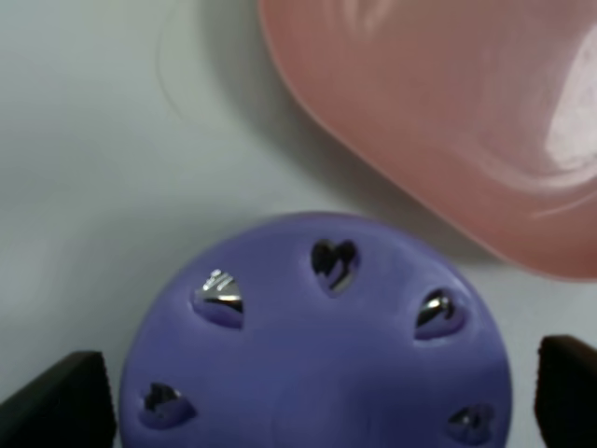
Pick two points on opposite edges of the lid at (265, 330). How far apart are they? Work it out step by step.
True size: about 6.4 cm
Opposite edges: (138, 330), (497, 330)
Size in pixels = 497 - 138 = 359 px
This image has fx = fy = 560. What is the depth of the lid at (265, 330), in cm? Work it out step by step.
Distance = focal length * true size / size in pixels = 560 * 6.4 / 359 = 10.0 cm
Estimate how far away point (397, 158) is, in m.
0.15
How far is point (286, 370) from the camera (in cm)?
10.0
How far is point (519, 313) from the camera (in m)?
0.15
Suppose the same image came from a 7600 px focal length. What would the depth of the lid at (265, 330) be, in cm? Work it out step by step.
Distance = focal length * true size / size in pixels = 7600 * 6.4 / 359 = 135.5 cm
